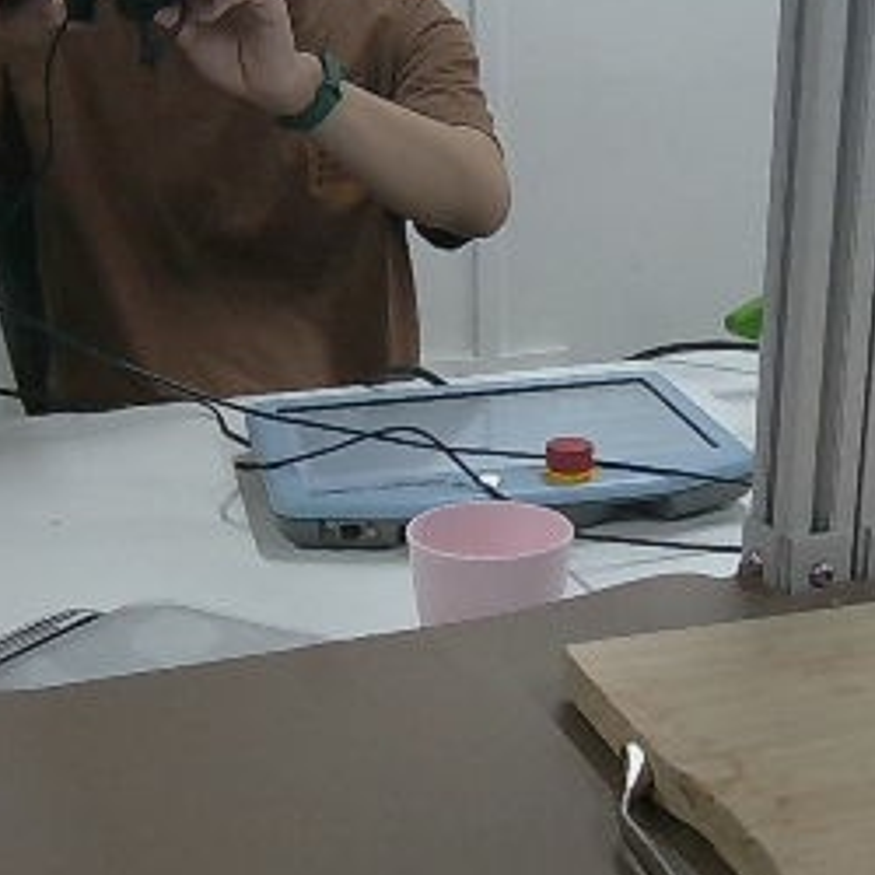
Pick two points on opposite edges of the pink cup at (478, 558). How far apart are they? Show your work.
True span ≈ 7.1 cm
Edges: (410, 569), (569, 544)
Apparent span = √((569 - 410)² + (569 - 544)²) = 161 px
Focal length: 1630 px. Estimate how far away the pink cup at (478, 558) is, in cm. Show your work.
Depth = focal length · true span / apparent span = 1630 · 7.1 / 161 = 71.9 cm
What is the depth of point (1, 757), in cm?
48.6
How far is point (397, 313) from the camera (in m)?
1.594
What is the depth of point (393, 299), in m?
1.584
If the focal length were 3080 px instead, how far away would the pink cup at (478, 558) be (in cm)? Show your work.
Depth = focal length · true span / apparent span = 3080 · 7.1 / 161 = 135.8 cm
